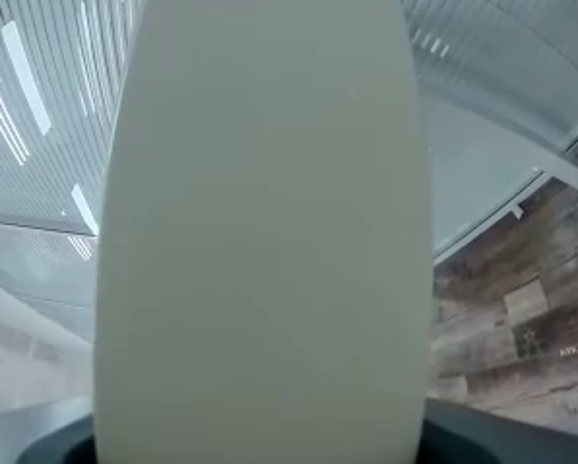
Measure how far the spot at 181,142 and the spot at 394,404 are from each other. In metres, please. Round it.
0.08m
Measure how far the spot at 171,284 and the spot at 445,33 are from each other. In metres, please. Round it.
0.53m
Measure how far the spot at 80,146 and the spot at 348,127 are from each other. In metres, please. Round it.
0.73m
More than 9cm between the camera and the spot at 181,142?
No
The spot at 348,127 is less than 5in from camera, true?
Yes
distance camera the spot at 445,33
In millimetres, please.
388mm
